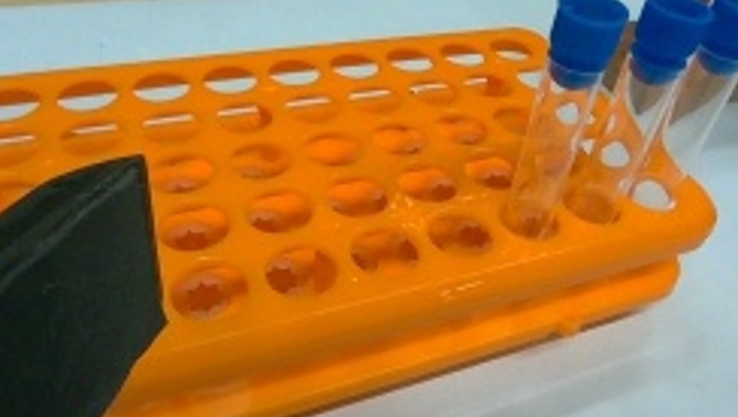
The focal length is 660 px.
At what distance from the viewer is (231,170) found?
19.4 centimetres

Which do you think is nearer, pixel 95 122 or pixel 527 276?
pixel 527 276

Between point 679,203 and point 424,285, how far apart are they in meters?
0.09

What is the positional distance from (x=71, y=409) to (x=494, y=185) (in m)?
0.16

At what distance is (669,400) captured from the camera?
205mm

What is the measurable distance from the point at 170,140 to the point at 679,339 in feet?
0.59

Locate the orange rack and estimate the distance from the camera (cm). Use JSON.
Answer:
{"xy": [234, 203], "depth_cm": 18.5}

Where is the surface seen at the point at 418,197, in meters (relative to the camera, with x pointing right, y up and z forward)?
(0.016, 0.004, 0.204)

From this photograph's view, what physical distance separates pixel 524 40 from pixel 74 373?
9.30 inches

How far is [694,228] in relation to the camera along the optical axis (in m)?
0.20

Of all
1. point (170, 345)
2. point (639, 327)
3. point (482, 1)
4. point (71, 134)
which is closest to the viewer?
point (170, 345)

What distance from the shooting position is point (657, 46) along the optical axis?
0.494 ft

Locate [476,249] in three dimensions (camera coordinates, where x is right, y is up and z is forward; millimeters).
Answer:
(31, -11, 186)

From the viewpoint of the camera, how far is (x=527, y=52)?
0.27m

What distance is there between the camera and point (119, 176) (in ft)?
0.26

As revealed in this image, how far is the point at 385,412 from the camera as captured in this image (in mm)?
196

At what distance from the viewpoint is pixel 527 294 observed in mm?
183

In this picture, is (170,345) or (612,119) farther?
(612,119)
